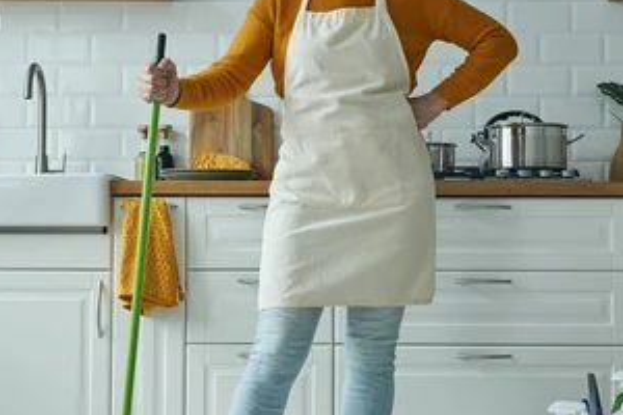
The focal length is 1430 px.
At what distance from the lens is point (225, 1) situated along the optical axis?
172 inches

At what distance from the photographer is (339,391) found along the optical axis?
3.65 meters

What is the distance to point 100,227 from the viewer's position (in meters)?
3.67

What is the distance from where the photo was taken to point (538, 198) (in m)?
3.65

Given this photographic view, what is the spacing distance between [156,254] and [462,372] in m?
0.84

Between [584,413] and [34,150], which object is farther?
[34,150]

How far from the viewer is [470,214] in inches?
144

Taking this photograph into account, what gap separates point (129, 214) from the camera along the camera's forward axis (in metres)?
3.63

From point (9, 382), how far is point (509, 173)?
4.76ft

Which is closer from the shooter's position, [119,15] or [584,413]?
[584,413]

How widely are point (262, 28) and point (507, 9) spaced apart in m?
1.33

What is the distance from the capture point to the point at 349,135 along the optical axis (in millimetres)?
3139

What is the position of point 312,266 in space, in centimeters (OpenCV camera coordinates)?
(0, 13, 313)

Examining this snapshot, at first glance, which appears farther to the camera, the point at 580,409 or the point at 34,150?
the point at 34,150

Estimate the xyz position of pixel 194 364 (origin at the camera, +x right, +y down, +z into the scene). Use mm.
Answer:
(-302, 403, 3672)

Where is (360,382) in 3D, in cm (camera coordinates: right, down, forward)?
(11, 39, 321)

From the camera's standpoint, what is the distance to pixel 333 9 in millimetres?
3177

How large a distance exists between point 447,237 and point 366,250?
58cm

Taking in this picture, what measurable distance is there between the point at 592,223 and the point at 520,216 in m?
0.19

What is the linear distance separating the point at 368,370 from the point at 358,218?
0.35 metres

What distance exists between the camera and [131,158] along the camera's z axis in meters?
4.34
